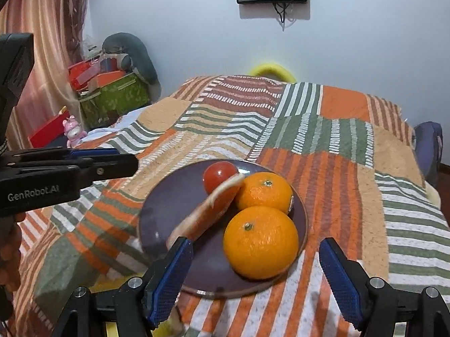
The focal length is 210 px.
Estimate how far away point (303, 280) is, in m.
0.186
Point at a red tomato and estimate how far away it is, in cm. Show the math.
Position in the image: (222, 170)
Endpoints: (203, 184), (231, 163)
Span in pixels = sqrt((231 - 203)^2 + (184 - 163)^2) = 35 px
Real span: about 4.2 cm
Depth = focal length * real span / span in pixels = 210 * 4.2 / 35 = 25.2 cm
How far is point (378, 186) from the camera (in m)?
0.279
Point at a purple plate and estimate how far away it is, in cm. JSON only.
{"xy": [179, 193], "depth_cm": 25.9}
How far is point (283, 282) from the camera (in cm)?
18.4
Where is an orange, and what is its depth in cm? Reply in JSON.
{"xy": [259, 237], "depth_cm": 16.2}
